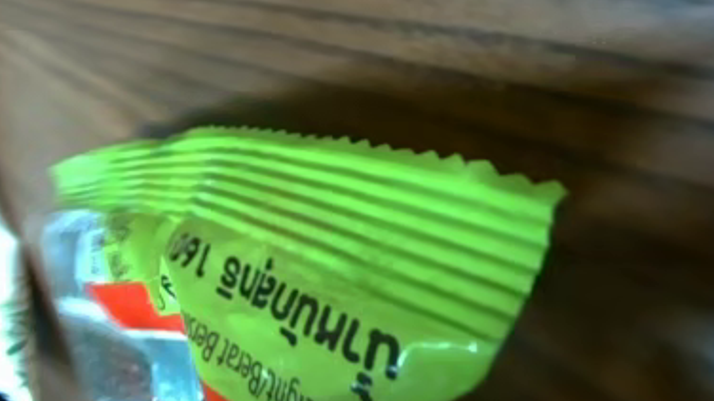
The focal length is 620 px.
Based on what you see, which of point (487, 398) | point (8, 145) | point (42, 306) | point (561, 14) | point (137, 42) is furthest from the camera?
point (42, 306)

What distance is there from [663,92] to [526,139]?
0.019 metres

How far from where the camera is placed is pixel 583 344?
0.337 ft

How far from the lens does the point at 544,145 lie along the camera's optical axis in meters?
0.094

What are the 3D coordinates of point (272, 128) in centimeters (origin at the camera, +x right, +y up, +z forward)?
(-1.8, 1.5, 13.0)

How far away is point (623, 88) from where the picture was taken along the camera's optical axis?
84mm

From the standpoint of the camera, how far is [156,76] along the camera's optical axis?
15.1 centimetres

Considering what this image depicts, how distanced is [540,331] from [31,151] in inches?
7.94

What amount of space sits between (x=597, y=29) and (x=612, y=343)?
0.047 meters

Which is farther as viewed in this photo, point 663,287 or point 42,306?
point 42,306

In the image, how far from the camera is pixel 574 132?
0.297ft

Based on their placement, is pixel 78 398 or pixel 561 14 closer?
pixel 561 14

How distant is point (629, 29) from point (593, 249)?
32 millimetres

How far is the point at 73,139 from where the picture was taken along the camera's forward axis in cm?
19.7

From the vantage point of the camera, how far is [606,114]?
3.42 inches

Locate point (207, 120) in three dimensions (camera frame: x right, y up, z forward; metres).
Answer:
(-0.036, 0.019, 0.144)

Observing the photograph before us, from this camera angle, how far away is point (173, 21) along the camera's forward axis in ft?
0.454

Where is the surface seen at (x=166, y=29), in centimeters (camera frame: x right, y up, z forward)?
(-4.6, 4.1, 14.1)

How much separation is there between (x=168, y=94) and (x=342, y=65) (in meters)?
0.060

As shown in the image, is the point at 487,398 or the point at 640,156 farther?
the point at 487,398

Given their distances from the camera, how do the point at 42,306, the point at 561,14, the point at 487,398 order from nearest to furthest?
the point at 561,14 < the point at 487,398 < the point at 42,306

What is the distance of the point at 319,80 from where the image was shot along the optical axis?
11.6 centimetres

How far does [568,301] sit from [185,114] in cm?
9.7
